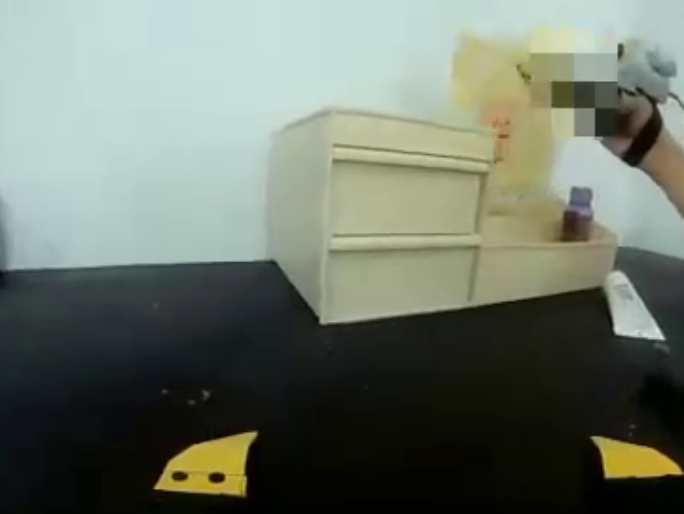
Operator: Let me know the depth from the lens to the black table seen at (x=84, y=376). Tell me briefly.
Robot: About 18.1cm from the camera.
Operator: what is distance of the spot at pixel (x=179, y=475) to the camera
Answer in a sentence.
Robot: I'd estimate 8.9cm.
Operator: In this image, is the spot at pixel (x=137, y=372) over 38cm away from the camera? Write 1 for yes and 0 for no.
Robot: 0
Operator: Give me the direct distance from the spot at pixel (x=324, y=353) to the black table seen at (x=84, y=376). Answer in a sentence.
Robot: It comes to 14.4cm.
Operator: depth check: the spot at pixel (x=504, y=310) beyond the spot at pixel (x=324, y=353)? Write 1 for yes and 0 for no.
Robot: 1
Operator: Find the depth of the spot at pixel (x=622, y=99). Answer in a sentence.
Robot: It's 31.7cm away.
